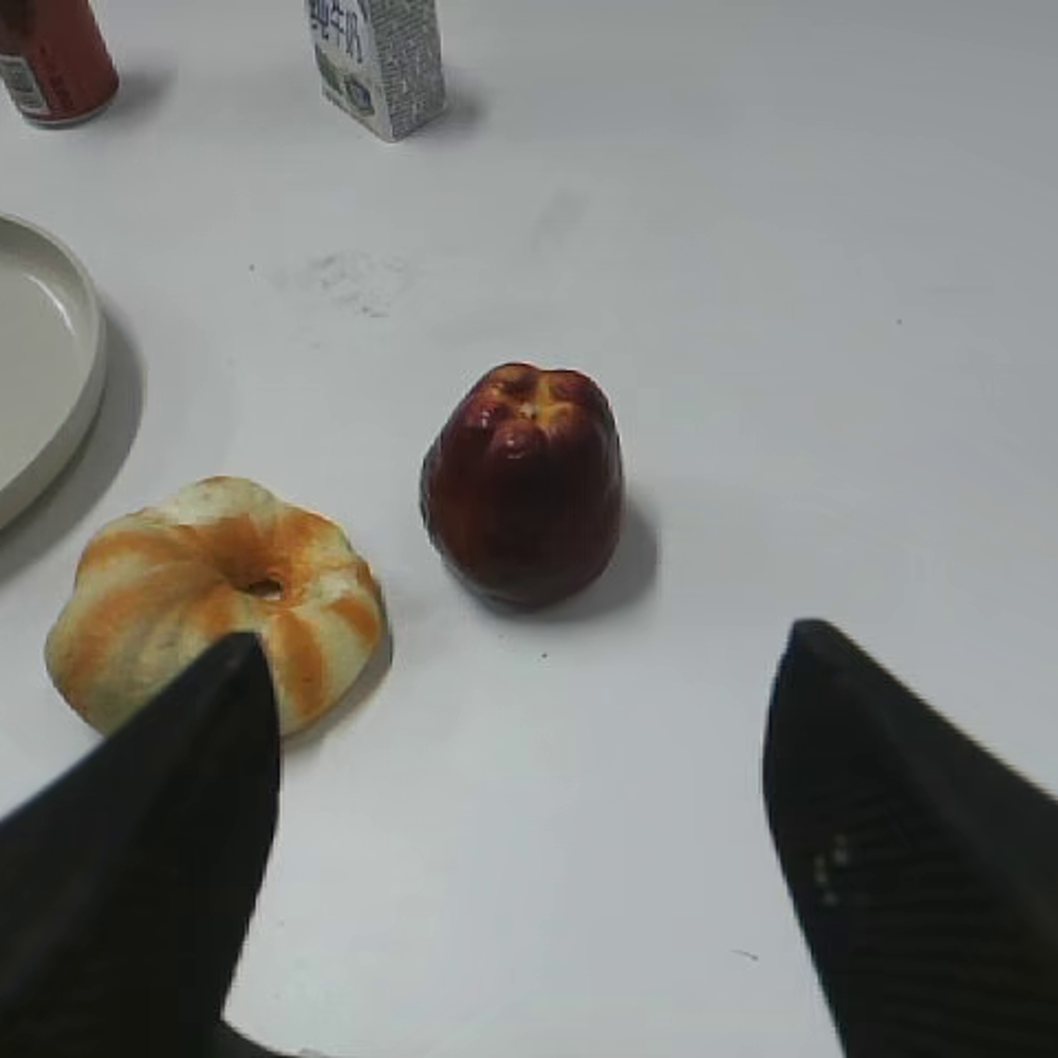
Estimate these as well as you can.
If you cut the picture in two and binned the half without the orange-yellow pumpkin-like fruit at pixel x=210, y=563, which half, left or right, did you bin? Right.
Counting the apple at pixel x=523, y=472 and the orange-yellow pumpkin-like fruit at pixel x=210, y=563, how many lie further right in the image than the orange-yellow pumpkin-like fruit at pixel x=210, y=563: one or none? One.
